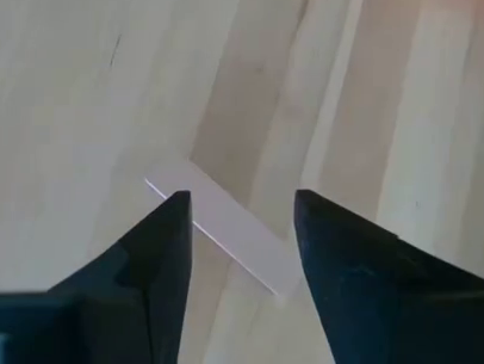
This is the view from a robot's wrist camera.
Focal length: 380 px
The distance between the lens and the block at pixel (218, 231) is 268 millimeters.
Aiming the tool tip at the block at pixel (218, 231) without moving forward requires 2 millimeters to the left and 93 millimeters down.
